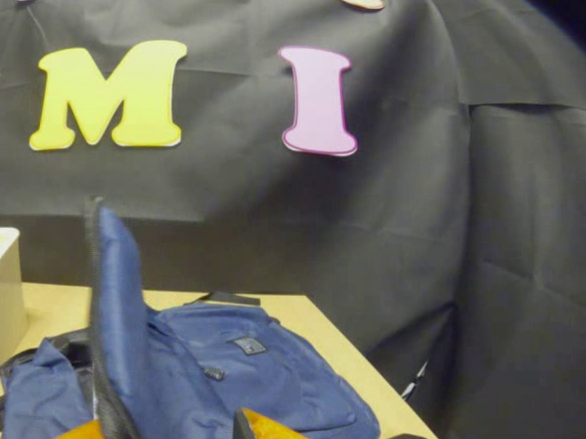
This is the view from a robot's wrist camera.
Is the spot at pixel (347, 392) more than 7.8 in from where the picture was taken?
Yes.
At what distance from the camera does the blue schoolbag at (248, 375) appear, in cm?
31.3 cm.
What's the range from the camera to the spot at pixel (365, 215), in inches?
29.8 in.
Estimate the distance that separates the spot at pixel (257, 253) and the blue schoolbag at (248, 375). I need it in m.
0.422 m.
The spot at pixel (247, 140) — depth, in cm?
67.4 cm.
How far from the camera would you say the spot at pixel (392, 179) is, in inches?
29.9 in.
